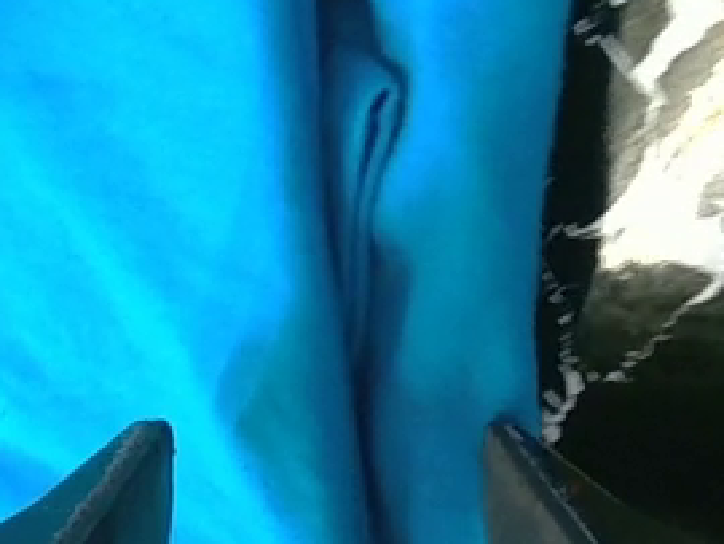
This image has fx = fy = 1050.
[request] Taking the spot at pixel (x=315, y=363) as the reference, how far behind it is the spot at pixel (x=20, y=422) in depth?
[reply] 2.1 inches.
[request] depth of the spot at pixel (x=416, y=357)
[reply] 5.7 inches.
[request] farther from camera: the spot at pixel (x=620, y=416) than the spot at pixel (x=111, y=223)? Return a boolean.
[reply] False
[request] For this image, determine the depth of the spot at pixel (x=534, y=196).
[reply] 5.3 inches.
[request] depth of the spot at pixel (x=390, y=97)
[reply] 5.3 inches.
